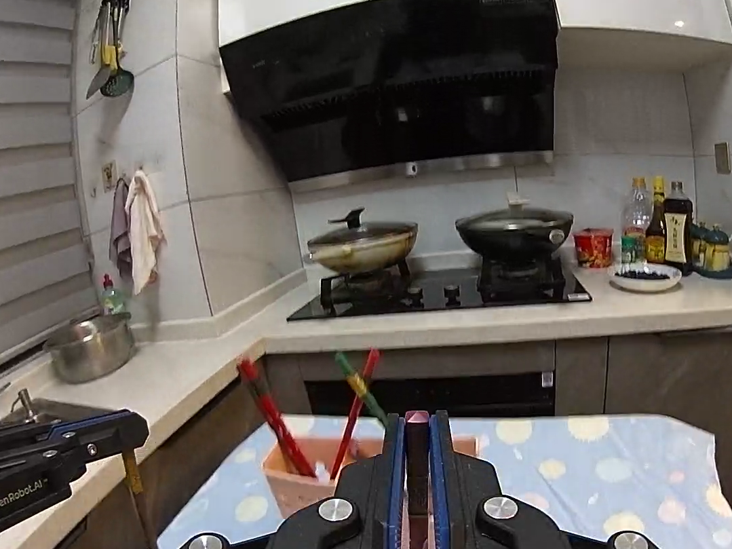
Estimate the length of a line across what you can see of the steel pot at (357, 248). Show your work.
Physical size ≈ 22.9 cm
Opposite edges: (326, 233), (405, 256)
Size in the image = √((405 - 326)² + (256 - 233)²) = 82 px
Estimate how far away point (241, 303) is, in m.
1.10
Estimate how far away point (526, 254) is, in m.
1.06
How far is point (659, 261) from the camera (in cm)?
109.1
